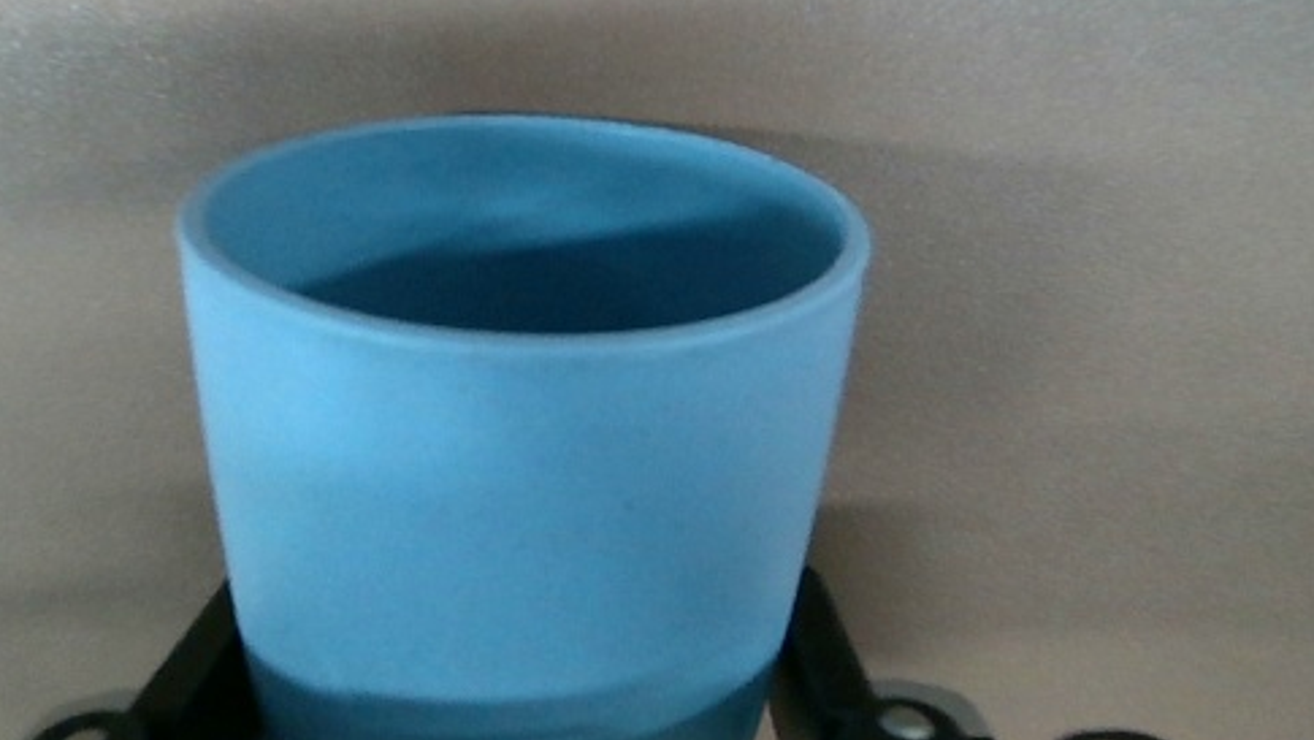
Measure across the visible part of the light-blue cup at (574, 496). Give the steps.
Actual span ≈ 7.0 cm
Endpoints: (215, 496), (816, 496)
Span in pixels = 816 - 215 = 601 px
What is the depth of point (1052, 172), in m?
0.15
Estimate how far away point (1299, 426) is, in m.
0.15
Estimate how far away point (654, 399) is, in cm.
10.3
